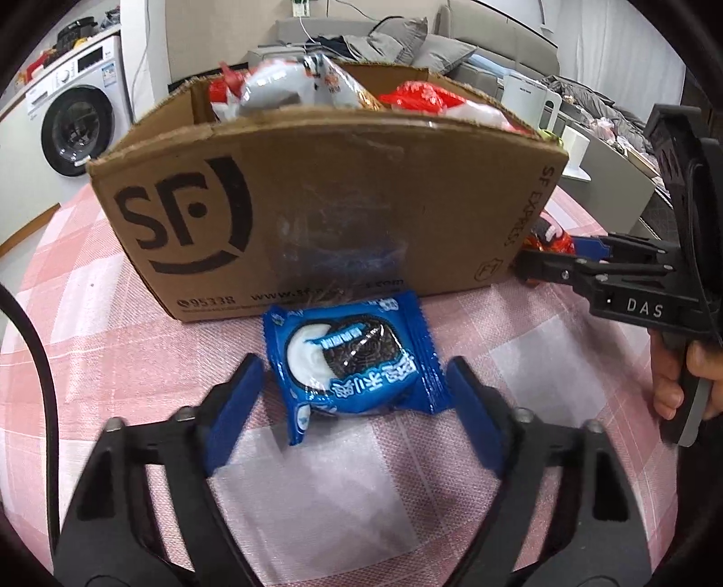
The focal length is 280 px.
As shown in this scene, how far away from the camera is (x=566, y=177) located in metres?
0.576

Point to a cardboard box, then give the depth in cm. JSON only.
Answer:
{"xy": [316, 216], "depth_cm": 8.8}

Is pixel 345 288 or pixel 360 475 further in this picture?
pixel 345 288

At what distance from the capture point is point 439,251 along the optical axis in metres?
0.113

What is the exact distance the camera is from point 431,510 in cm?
8.0

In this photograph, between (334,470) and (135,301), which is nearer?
(334,470)

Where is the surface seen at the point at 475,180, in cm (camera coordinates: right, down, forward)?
(4.2, -3.5, 8.5)

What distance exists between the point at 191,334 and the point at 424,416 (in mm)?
120

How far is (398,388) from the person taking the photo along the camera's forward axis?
92 millimetres

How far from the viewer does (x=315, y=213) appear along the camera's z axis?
8.7 cm

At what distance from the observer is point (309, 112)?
6.3 centimetres

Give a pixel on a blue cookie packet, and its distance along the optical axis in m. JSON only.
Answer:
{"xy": [356, 365], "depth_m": 0.094}

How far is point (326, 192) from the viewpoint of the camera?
0.081m

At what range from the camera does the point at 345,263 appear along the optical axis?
10.9 cm

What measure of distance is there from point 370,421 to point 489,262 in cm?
9.4

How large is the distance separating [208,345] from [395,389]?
92mm

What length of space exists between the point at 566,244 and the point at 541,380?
0.093m

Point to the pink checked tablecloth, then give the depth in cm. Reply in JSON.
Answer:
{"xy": [136, 361], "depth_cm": 11.0}

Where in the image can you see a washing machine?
(74, 128)

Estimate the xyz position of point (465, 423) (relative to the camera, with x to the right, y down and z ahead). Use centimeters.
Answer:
(3.9, 5.0, 8.3)
